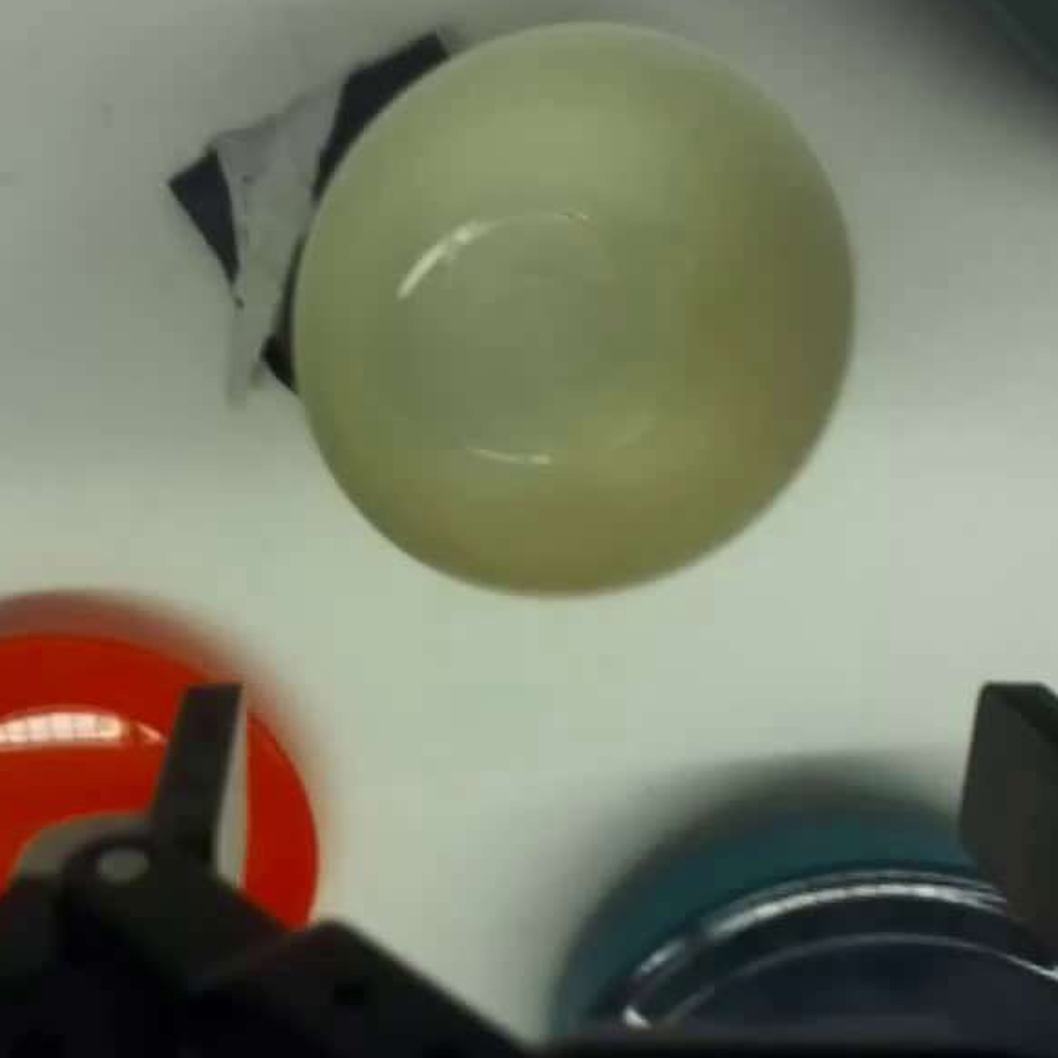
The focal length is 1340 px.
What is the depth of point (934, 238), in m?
0.227
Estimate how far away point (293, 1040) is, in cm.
8.7
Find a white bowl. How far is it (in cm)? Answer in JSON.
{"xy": [571, 315], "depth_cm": 22.2}
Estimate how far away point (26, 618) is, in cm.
25.6
